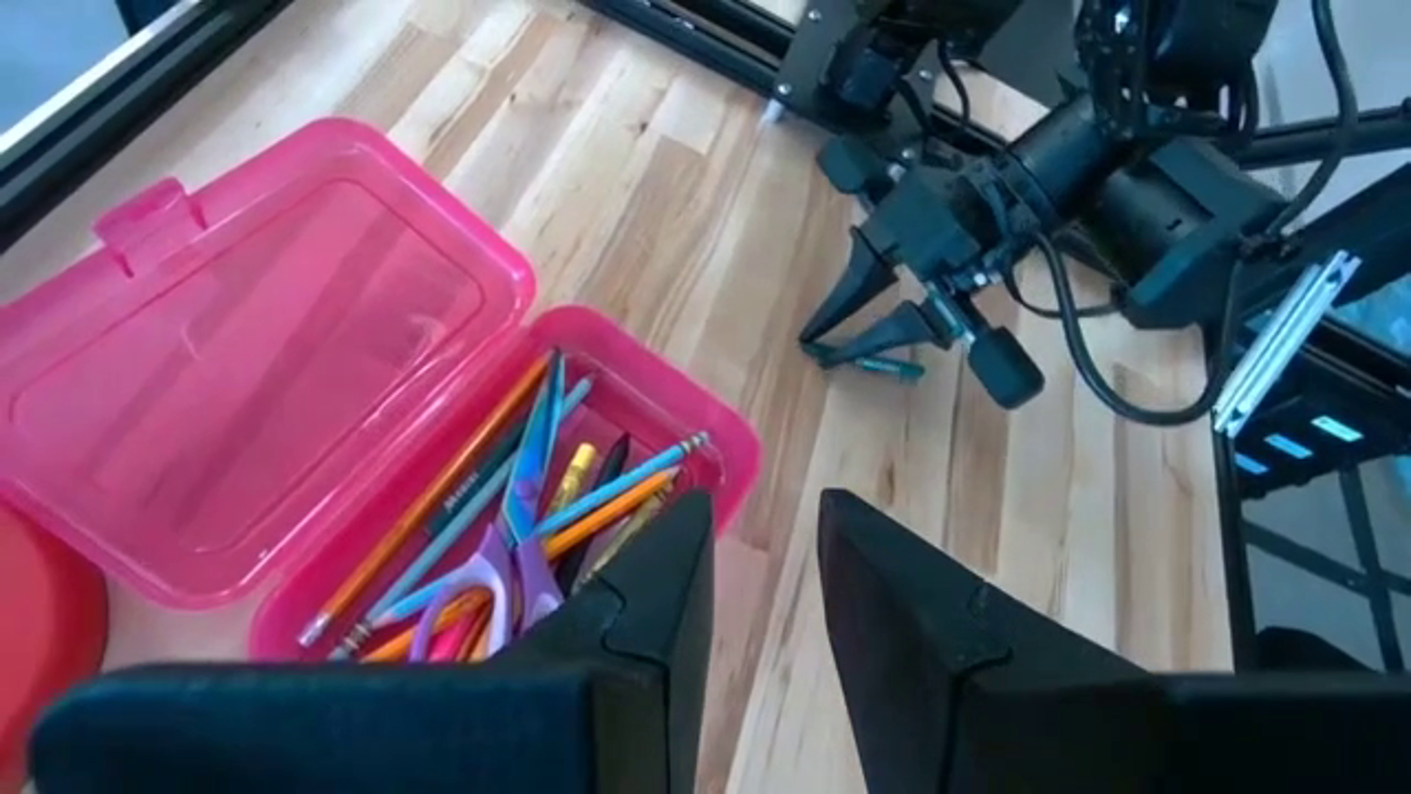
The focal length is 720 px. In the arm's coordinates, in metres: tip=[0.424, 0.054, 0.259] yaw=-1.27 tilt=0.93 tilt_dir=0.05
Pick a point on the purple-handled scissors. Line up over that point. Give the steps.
Purple-handled scissors: pixel (508, 565)
Where the gripper would land: (556, 727)
Offset right in the image ≈ -0.031 m
Offset up in the image ≈ 0.061 m
Image right, in the arm's axes = (cos(yaw), sin(yaw)) = (cos(-1.27), sin(-1.27)) = (0.296, -0.955)
Image up, in the arm's axes = (-sin(yaw), cos(yaw)) = (0.955, 0.296)
Move = offset right * image right + offset up * image up = -0.031 * (0.296, -0.955) + 0.061 * (0.955, 0.296) = (0.049, 0.048) m
Goal = tip + move = (0.424, 0.054) + (0.049, 0.048) = (0.473, 0.102) m
Distance to move = sqrt(0.049^2 + 0.048^2) = 0.069 m
Lined up before moving (within 0.02 m)? 0.069 >= 0.02, so no
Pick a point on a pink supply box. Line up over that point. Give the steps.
Pink supply box: pixel (267, 356)
Where the gripper would land: (556, 727)
Offset right in the image ≈ -0.157 m
Offset up in the image ≈ 0.158 m
Image right, in the arm's axes = (cos(yaw), sin(yaw)) = (cos(-1.27), sin(-1.27)) = (0.296, -0.955)
Image up, in the arm's axes = (-sin(yaw), cos(yaw)) = (0.955, 0.296)
Move = offset right * image right + offset up * image up = -0.157 * (0.296, -0.955) + 0.158 * (0.955, 0.296) = (0.104, 0.197) m
Goal = tip + move = (0.424, 0.054) + (0.104, 0.197) = (0.528, 0.251) m
Distance to move = sqrt(0.104^2 + 0.197^2) = 0.223 m
Lined up before moving (within 0.02 m)? 0.223 >= 0.02, so no
